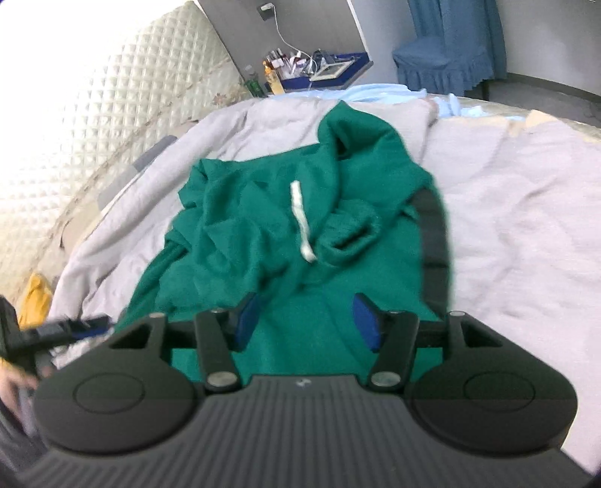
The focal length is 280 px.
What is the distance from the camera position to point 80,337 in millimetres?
232

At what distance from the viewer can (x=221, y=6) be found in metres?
0.883

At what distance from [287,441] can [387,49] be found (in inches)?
60.15

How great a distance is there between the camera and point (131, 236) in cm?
60.1

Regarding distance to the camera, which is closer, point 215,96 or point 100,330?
point 100,330

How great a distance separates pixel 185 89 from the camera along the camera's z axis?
0.908 metres

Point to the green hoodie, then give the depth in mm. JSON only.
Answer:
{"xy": [301, 233], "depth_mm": 346}

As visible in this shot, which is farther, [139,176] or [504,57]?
[504,57]

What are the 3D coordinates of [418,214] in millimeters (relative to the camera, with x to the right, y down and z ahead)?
(125, -23, 294)

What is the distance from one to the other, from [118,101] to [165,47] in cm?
27.8

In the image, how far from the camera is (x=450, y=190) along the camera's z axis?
1.044 feet

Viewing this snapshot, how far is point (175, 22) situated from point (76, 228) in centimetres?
85.7

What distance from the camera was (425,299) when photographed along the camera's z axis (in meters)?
0.252

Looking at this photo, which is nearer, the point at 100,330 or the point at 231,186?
the point at 100,330

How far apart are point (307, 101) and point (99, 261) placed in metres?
0.667

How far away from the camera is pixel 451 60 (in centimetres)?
91.9

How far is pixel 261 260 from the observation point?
0.327 m

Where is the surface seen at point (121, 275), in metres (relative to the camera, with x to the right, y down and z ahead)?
(-0.423, 0.093, 0.529)
